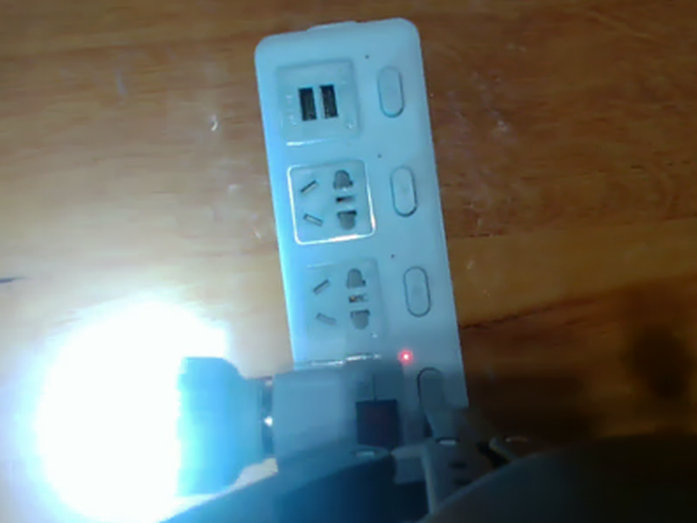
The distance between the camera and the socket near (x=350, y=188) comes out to 33 cm.
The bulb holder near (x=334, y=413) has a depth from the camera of 27 cm.
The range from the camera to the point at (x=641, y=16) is 36 cm.
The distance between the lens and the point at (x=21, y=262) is 36 cm.
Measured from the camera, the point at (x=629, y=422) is 36 cm away.
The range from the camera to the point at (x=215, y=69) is 36 cm.
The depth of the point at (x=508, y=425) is 36 cm.
